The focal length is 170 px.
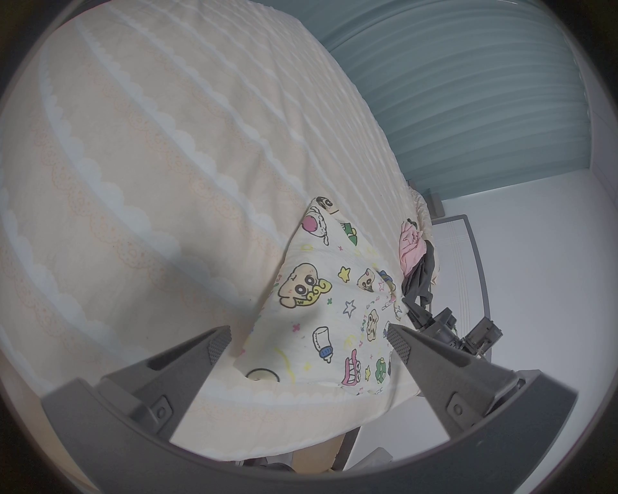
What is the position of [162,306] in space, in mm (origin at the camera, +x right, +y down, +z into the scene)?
(-98, 40, 86)

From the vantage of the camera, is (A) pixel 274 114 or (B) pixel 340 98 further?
(B) pixel 340 98

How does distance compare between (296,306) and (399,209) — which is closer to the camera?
(296,306)

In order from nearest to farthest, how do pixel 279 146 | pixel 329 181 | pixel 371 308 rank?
pixel 279 146 < pixel 371 308 < pixel 329 181

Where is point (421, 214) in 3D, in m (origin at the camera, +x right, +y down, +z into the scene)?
(0.844, -0.248, 1.091)

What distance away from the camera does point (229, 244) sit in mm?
133

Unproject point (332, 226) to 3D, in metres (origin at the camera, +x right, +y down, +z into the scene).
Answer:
(0.029, -0.025, 0.202)

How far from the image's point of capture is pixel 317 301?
0.150 m

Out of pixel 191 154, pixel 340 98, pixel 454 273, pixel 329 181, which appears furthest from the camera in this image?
pixel 454 273

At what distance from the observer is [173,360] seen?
0.043 m

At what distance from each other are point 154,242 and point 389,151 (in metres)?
1.136

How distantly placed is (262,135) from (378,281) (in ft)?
0.871

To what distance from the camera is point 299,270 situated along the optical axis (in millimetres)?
156

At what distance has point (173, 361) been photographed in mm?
43

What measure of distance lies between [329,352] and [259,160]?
21.2 cm

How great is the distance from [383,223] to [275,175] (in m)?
0.367

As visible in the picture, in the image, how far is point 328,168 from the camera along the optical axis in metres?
0.277

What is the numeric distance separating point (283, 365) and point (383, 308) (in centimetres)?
21.4

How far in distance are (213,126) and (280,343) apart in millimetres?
208

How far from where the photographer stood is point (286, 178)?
0.645ft

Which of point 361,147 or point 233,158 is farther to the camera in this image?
point 361,147

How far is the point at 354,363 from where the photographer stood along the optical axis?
16.5cm

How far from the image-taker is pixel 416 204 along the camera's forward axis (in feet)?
3.804
